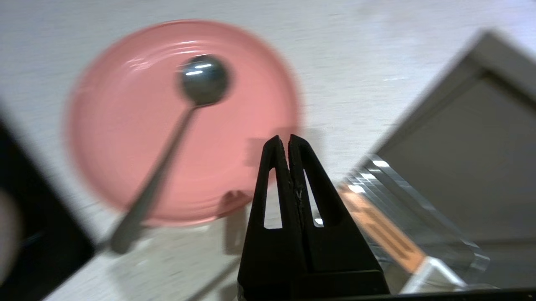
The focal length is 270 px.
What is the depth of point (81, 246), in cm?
21.2
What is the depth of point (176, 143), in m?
0.236
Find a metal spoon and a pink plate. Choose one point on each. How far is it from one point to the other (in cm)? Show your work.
Metal spoon: pixel (176, 137), depth ≈ 23.8 cm
Pink plate: pixel (126, 137), depth ≈ 23.3 cm
Gap in the image plane ≈ 4.1 cm
Depth gap = 23.8 - 23.3 = 0.5 cm
Straight-line distance = √(gap in the image plane² + depth gap²) = √(4.1² + 0.5²) = 4.1 cm
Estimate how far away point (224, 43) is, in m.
0.262
